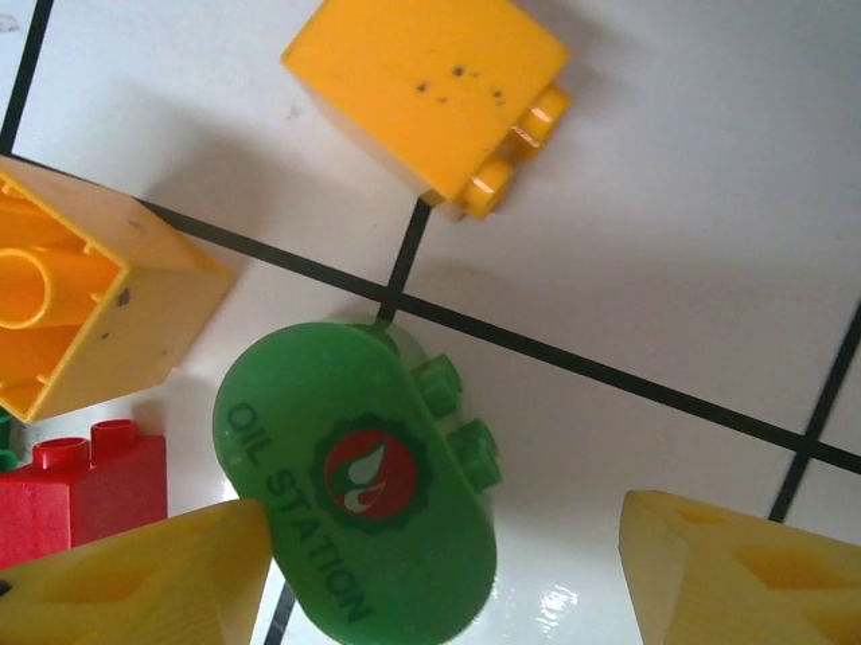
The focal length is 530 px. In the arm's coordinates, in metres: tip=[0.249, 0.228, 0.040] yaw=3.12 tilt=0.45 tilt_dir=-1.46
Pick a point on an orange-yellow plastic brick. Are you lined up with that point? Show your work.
Orange-yellow plastic brick: pixel (444, 88)
Going straight down, the gripper lands at: (441, 524)
Offset right in the image ≈ 0.002 m
Offset up in the image ≈ 0.075 m
Image right, in the arm's axes = (cos(yaw), sin(yaw)) = (cos(3.12), sin(3.12)) = (-1.000, 0.022)
Image up, in the arm's axes = (-sin(yaw), cos(yaw)) = (-0.022, -1.000)
Move = offset right × image right + offset up × image up = 0.002 × (-1.000, 0.022) + 0.075 × (-0.022, -1.000) = (-0.004, -0.075) m
Target = tip + move = (0.249, 0.228) + (-0.004, -0.075) = (0.245, 0.153) m
Distance to move = √((-0.004)² + (-0.075)²) = 0.075 m
Lined up (within 0.02 m)? 0.075 ≥ 0.02, so no
